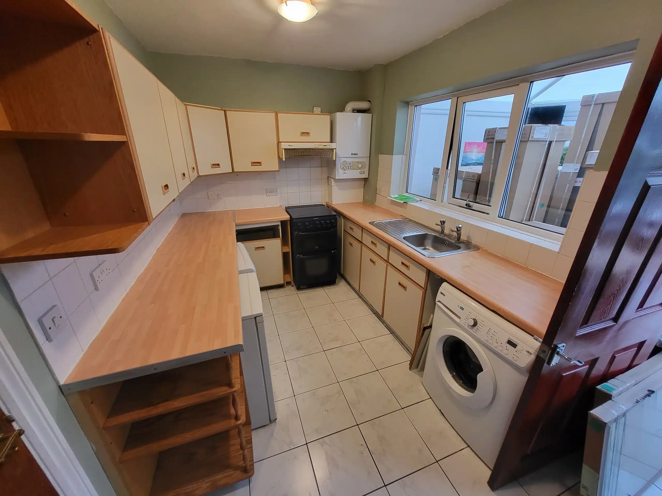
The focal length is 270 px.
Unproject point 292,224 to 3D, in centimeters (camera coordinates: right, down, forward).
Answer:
(-39, -24, 276)

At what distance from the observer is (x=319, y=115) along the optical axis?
274cm

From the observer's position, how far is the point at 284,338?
2.28 meters

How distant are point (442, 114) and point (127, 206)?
8.81ft

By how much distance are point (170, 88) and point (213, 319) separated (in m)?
2.44

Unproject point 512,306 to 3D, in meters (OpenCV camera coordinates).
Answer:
(0.84, 0.27, 1.24)

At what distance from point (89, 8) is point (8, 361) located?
1.68 metres

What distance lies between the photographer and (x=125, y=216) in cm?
89

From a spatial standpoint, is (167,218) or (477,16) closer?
(477,16)

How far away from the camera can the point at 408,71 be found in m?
2.43

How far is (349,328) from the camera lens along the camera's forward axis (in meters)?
2.39

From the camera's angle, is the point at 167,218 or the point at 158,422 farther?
the point at 167,218

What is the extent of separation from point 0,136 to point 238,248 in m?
1.63

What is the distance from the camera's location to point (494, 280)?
1480 millimetres

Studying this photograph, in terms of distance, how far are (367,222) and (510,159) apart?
1176 mm

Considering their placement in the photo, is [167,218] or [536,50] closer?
[536,50]

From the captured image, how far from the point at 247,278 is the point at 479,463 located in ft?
5.34

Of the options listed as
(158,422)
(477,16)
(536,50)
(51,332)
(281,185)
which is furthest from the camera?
(281,185)

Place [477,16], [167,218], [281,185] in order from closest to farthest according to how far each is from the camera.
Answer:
[477,16] < [167,218] < [281,185]

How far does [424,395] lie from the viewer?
1.78m

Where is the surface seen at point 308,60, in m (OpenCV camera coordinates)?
(-0.22, -1.85, 2.64)

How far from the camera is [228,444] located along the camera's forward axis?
4.42 feet

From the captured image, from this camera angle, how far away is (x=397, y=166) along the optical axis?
2865mm
